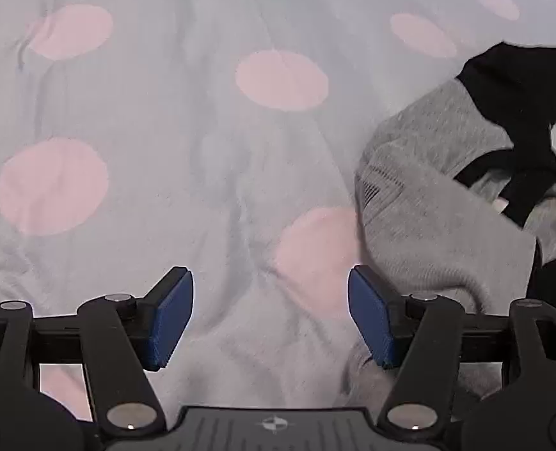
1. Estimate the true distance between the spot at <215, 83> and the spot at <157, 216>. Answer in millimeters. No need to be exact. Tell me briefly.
Just about 113 mm.
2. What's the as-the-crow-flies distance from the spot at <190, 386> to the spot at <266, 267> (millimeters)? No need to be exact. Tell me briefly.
roughly 76 mm
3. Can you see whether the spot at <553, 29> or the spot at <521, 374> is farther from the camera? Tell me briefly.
The spot at <553, 29>, I'd say.
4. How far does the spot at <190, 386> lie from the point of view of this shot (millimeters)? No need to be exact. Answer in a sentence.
That's 212 mm.
